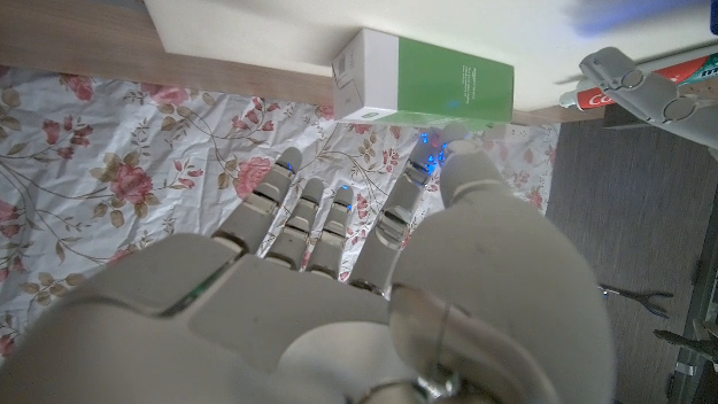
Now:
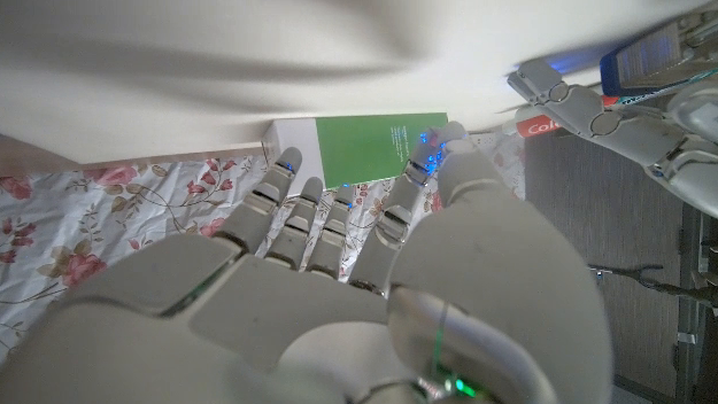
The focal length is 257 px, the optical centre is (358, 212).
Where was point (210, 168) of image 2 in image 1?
[255, 106]
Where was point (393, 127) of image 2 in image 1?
[465, 67]
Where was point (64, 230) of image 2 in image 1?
[118, 138]
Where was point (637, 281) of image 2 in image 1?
[643, 306]
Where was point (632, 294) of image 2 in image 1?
[636, 317]
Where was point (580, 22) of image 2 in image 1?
out of view
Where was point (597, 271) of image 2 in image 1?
[604, 290]
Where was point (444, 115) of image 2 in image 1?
[510, 69]
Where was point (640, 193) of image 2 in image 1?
[662, 218]
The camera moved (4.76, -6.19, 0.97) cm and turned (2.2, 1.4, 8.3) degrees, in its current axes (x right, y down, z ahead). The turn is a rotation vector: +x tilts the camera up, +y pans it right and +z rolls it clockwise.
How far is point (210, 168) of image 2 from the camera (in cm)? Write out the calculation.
Same point in image 1: (255, 106)
Lens distortion: small, but non-square pixels can throw off triangulation
Depth by eye: about 49.8 cm
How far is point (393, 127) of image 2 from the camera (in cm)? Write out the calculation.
Same point in image 1: (465, 67)
Lens distortion: small, but non-square pixels can throw off triangulation
Depth by eye: about 26.3 cm
